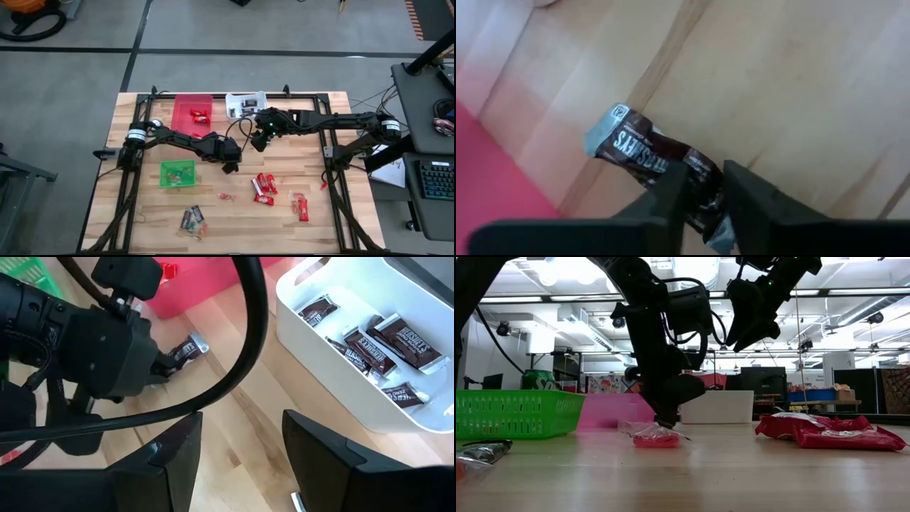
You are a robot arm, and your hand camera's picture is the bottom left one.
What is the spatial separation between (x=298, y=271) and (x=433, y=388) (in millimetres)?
192

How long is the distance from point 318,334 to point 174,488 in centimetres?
18.4

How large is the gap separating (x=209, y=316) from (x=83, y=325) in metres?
0.180

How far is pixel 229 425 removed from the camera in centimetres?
26.6

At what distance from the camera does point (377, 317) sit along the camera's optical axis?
0.932 ft

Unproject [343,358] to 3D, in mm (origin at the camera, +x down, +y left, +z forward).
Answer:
(-21, -100, 194)

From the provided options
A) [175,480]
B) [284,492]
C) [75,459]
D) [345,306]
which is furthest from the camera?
[345,306]

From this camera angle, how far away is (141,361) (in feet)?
0.558

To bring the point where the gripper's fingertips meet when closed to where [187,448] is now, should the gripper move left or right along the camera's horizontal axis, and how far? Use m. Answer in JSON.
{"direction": "left", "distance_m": 0.023}

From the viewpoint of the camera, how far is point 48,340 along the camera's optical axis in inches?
6.29

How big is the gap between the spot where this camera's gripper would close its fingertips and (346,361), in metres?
0.131

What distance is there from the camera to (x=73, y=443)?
0.189 meters

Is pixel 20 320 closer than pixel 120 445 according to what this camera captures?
Yes

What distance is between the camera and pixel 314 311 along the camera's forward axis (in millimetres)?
286

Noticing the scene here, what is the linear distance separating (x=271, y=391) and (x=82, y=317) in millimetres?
200

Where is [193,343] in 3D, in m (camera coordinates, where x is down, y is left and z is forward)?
(-0.050, 0.041, 0.295)

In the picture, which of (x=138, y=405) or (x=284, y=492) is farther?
(x=138, y=405)

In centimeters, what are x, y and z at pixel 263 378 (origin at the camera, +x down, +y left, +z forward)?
(-0.5, -4.6, 28.1)

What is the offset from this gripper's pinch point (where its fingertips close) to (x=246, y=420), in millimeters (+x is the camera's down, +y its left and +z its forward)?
(24, -12, 157)

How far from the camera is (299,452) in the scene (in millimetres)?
89

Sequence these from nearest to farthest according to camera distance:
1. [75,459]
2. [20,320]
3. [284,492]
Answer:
1. [20,320]
2. [284,492]
3. [75,459]

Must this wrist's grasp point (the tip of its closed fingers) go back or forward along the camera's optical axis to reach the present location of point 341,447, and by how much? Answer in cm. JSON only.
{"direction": "back", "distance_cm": 3.9}

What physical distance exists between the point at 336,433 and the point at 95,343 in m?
0.159

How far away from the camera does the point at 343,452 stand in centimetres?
6.6

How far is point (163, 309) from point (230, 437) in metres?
0.184

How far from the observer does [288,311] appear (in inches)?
8.61

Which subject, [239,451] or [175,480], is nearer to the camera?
[175,480]
